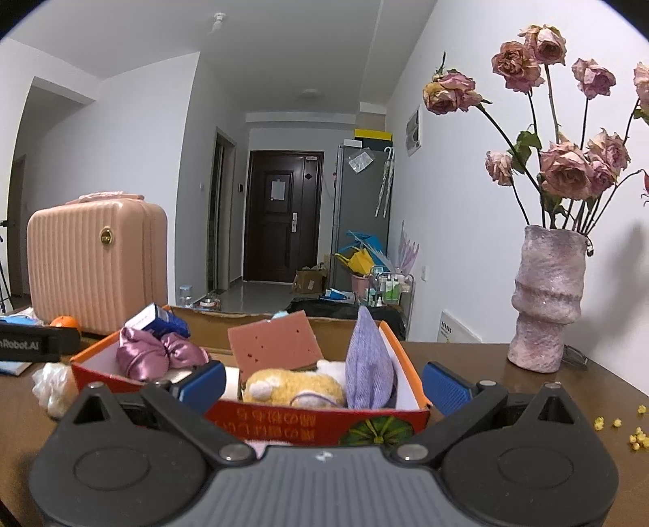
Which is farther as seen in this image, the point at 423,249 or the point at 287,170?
the point at 287,170

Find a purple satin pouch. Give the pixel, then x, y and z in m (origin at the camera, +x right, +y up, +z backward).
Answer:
(150, 355), at (-0.184, -0.066, -0.275)

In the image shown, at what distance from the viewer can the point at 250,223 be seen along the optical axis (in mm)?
4614

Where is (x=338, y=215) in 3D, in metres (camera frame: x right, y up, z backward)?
(0.124, 0.750, -2.888)

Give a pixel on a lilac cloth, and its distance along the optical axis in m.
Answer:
(369, 365), 0.265 m

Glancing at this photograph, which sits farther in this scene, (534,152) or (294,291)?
(294,291)

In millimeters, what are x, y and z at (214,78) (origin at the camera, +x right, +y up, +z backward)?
(-1234, 2389, -2580)

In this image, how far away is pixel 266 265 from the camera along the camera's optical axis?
4768mm

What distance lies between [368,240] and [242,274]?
111.95 inches

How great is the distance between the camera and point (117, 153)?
89.23 inches

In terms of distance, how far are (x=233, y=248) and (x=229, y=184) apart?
0.913 m

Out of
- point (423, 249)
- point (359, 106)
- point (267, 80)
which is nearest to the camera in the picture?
point (423, 249)

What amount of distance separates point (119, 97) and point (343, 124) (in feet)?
10.372

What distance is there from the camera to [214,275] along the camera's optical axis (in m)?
3.665

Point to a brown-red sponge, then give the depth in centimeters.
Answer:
[276, 343], 34.8 centimeters

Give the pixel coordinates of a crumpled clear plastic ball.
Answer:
(55,385)

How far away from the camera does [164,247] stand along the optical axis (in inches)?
19.77

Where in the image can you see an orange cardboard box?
(402, 358)

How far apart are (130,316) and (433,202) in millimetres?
1642

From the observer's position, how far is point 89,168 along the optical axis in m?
2.278

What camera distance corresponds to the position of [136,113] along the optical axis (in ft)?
7.169

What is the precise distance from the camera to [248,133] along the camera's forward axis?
13.916 feet

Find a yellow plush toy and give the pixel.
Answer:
(292, 387)
